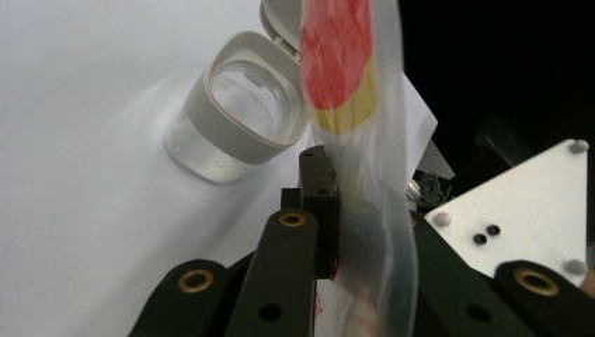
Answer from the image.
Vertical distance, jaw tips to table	17.1 cm
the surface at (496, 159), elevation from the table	8.0 cm
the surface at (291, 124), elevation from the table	8.6 cm
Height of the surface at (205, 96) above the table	9.9 cm
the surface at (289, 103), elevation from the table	8.3 cm
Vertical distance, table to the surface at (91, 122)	0.0 cm
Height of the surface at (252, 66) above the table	8.0 cm
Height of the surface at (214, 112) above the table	9.7 cm
